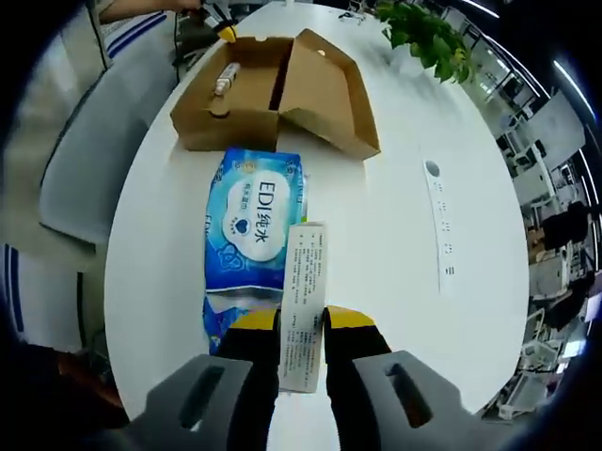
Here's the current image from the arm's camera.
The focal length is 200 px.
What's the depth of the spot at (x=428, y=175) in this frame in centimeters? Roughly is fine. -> Depth: 34 cm.
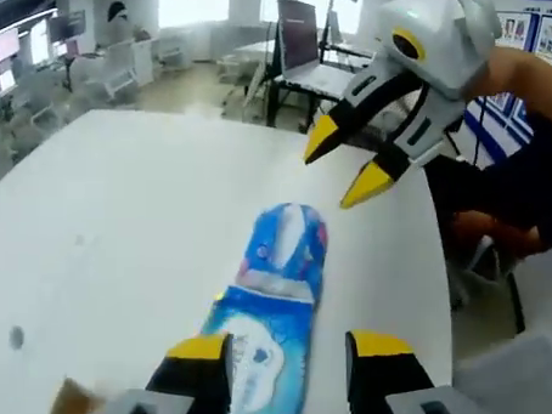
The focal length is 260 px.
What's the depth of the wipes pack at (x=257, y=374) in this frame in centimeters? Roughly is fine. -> Depth: 21 cm.
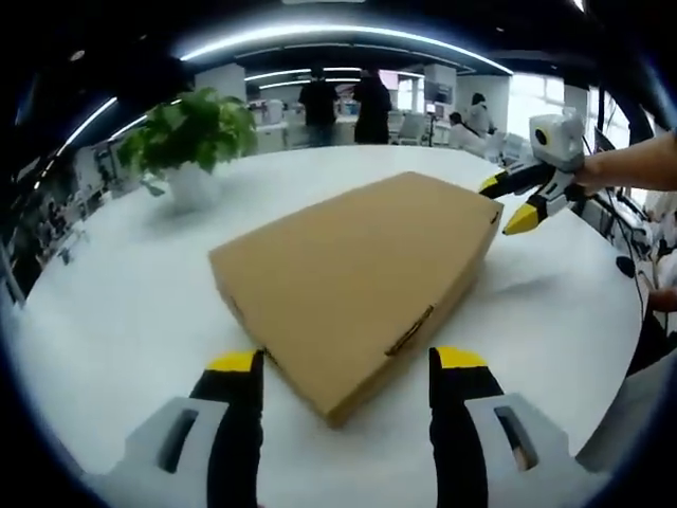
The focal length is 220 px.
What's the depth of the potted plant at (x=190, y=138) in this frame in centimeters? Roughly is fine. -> Depth: 33 cm.
